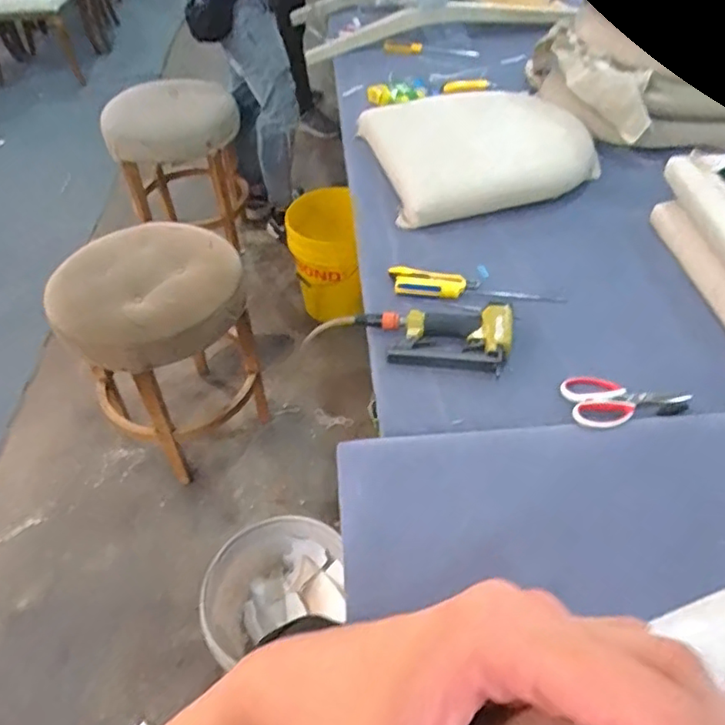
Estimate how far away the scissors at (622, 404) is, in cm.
92.3
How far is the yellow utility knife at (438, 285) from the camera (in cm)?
109.4
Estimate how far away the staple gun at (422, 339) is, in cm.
100.9
